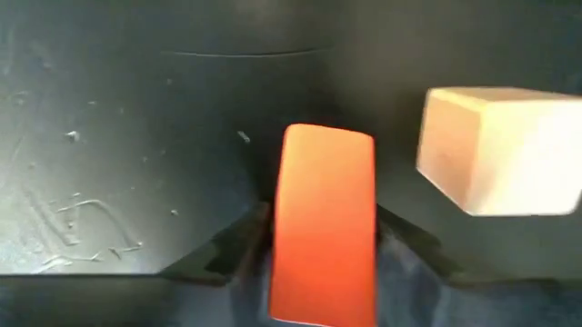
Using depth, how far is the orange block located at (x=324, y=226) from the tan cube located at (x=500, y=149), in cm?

4.8 cm

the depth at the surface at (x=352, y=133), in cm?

9.1 cm

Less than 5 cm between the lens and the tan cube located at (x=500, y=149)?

no

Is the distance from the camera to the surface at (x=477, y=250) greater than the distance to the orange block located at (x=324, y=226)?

yes

